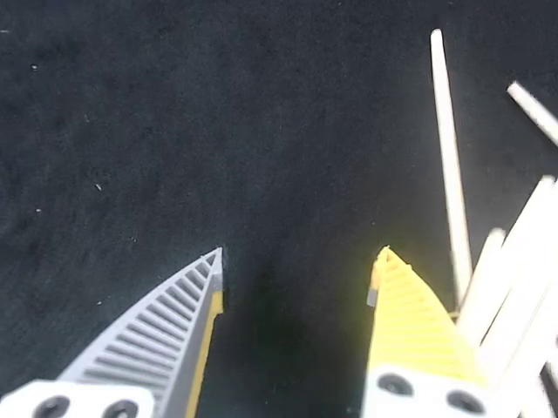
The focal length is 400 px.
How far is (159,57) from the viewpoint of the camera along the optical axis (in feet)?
0.543

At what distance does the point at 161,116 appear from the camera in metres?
0.160

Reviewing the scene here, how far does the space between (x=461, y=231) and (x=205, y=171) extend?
109 millimetres

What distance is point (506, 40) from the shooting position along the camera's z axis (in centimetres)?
19.1

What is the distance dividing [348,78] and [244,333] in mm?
115

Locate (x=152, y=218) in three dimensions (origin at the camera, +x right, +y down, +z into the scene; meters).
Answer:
(-0.044, 0.006, 0.151)

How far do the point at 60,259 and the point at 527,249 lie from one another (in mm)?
185

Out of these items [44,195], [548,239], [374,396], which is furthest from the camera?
[548,239]

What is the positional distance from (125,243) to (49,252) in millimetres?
27

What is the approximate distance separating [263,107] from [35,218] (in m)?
0.097

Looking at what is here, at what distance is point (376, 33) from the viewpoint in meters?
0.181

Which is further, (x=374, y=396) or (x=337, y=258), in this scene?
(x=337, y=258)

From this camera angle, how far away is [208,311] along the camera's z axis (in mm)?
106

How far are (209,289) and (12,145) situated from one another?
10.1cm

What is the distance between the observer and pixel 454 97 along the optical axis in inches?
7.07

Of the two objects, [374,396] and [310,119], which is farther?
[310,119]

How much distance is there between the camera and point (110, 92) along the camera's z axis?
160 mm

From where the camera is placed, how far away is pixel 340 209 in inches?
6.33

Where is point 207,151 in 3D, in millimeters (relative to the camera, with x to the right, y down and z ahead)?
(-25, -21, 159)

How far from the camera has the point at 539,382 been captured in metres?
0.156

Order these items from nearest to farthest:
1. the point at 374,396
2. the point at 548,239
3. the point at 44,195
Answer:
the point at 374,396 → the point at 44,195 → the point at 548,239

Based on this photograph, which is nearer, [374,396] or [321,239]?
[374,396]

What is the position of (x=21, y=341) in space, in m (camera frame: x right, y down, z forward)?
(-0.085, 0.047, 0.136)
